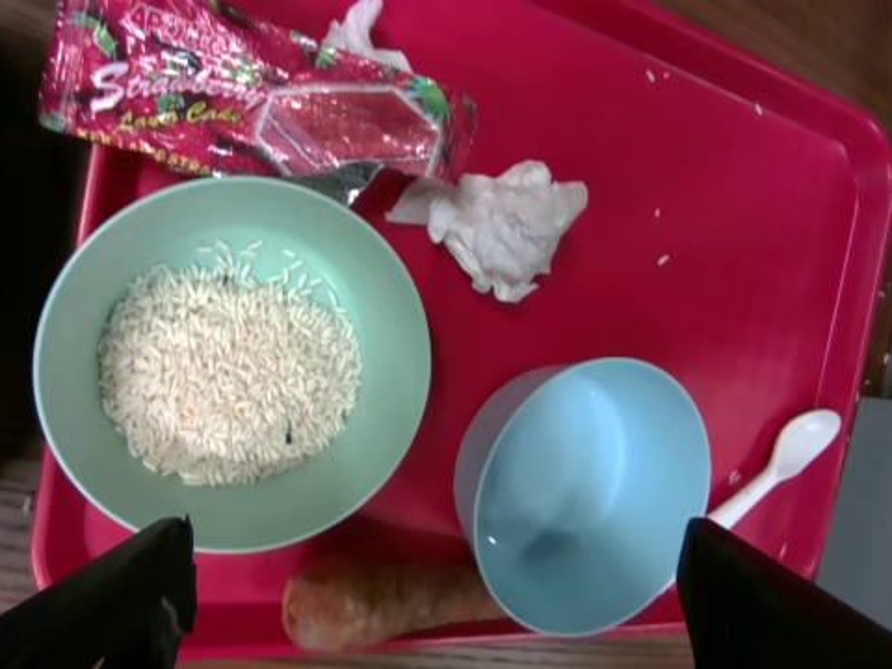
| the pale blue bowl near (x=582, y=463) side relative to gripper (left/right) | Right. |
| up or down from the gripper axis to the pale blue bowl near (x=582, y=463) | Down. |
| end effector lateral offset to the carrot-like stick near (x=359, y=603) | 3.0 cm to the left. |
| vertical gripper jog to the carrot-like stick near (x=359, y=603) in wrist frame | 11.5 cm down. |
